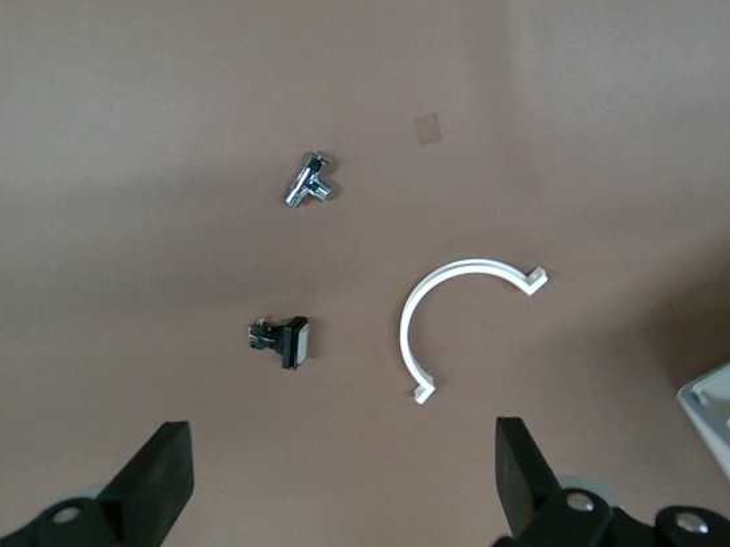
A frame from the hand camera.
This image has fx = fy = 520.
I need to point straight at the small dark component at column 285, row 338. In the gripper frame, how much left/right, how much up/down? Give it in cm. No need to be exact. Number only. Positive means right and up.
[-9, -8]
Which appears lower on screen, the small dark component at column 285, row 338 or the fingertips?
the fingertips
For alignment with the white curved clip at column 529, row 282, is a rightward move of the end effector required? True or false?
true
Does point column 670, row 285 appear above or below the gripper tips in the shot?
above
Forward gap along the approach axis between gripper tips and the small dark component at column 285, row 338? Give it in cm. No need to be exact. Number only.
39
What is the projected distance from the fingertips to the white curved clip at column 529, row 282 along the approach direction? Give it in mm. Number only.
374
